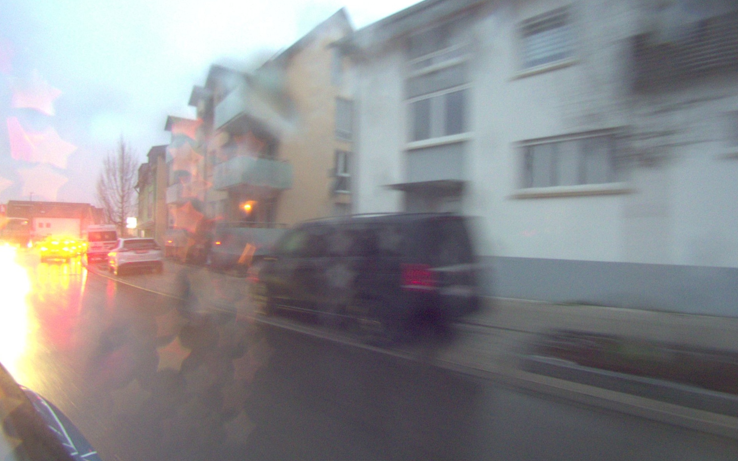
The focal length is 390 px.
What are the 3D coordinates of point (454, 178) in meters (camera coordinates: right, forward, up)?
(2.25, 10.22, 1.34)

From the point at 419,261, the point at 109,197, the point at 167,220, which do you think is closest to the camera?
the point at 419,261

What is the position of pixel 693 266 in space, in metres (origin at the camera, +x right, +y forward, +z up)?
(5.83, 7.02, -0.62)

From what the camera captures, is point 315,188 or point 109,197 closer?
point 315,188

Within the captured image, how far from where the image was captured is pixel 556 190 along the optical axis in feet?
28.2

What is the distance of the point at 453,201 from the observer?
1039 cm

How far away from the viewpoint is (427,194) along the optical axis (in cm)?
1076

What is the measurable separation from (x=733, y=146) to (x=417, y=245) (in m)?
6.12

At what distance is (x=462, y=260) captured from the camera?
215 inches

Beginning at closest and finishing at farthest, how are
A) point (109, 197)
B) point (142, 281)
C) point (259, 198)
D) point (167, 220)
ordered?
point (142, 281) → point (259, 198) → point (109, 197) → point (167, 220)

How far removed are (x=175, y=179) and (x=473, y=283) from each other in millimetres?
28648

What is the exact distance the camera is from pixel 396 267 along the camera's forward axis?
5130 millimetres

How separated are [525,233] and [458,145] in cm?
285

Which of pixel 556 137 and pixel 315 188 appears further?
pixel 315 188

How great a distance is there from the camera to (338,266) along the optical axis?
238 inches

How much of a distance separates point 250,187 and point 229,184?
1489 millimetres

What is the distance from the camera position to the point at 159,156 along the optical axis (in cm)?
3159

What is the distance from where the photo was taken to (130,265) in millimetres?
16735

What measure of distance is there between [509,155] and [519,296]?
324cm

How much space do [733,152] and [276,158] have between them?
15.6m

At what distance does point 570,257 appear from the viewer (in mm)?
8306

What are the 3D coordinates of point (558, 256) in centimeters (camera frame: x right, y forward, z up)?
(414, 849, -55)
